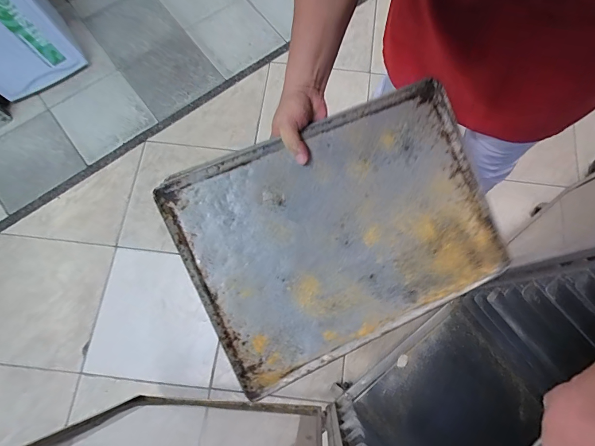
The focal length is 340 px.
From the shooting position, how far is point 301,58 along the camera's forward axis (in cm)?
48.8

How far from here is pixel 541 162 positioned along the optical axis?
122.5 cm

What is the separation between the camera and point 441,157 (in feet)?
1.733

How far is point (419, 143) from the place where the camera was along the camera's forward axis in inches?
20.76

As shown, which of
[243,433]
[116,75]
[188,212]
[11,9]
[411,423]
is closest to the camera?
[188,212]

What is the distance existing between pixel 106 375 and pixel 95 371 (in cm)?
3.8

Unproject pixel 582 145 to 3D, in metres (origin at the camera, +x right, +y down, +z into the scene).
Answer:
(1.066, -0.292, 1.190)

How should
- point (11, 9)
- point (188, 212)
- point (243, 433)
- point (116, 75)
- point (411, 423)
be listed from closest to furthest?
1. point (188, 212)
2. point (411, 423)
3. point (243, 433)
4. point (11, 9)
5. point (116, 75)

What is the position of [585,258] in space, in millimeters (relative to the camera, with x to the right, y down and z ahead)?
(484, 59, 532)

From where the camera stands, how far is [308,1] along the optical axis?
451mm

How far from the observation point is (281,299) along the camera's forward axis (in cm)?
50.0

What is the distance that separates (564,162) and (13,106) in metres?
2.133

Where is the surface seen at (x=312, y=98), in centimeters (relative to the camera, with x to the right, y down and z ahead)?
(2.4, -18.4, 50.9)

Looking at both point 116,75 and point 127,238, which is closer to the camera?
point 127,238

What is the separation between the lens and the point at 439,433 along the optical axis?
0.867m

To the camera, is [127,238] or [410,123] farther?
[127,238]

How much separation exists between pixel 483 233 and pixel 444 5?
34.4cm

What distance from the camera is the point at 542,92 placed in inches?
19.96

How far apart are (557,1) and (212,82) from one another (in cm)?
121.7

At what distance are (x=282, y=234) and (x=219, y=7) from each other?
4.616 ft

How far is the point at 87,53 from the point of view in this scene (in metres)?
1.364

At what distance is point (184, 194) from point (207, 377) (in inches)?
31.80

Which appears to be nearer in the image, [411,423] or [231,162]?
[231,162]
